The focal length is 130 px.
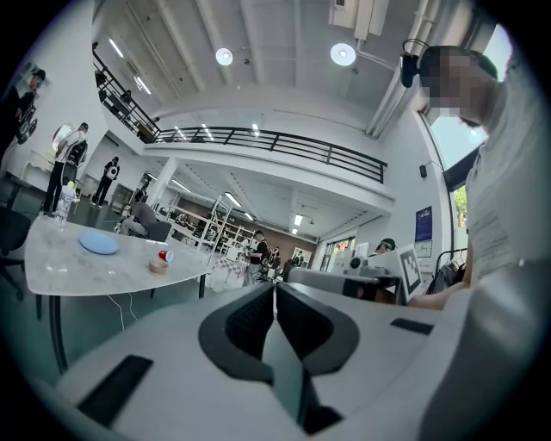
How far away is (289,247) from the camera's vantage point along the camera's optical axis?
5432 millimetres

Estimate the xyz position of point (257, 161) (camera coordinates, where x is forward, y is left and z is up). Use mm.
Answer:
(2467, 329, 1149)

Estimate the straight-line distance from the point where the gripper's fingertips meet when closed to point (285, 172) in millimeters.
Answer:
2425

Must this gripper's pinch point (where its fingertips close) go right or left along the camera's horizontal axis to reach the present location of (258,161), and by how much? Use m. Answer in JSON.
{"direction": "left", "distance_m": 0.319}

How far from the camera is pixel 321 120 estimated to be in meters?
3.116

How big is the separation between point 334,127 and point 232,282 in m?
4.790

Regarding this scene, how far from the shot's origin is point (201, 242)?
2276mm

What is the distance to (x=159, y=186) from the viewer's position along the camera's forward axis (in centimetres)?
271.9

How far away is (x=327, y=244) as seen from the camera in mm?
5295

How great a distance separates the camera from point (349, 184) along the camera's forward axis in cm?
218.9

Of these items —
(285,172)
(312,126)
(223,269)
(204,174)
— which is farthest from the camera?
(204,174)

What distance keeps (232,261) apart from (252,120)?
19.547 ft

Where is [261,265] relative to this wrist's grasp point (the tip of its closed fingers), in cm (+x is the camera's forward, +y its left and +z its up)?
(287.7, 31.8, -106.8)

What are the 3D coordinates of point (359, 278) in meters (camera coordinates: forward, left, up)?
(0.115, -0.089, -0.063)

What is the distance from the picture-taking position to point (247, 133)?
120.95 inches

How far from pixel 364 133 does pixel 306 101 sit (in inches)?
73.06

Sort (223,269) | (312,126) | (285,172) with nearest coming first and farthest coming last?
(285,172) < (223,269) < (312,126)

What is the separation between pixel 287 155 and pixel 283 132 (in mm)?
1353

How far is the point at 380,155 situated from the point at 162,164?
7577 millimetres

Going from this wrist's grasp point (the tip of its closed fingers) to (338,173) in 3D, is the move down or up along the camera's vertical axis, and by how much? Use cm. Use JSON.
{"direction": "up", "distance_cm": 89.0}

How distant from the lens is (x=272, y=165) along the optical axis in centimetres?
240.9

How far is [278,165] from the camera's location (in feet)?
7.862

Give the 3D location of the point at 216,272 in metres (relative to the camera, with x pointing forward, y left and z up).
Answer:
(2.703, 1.318, -1.231)

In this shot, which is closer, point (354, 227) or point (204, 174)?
point (354, 227)

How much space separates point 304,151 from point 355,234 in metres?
2.629

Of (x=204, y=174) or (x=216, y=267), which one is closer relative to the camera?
(x=216, y=267)
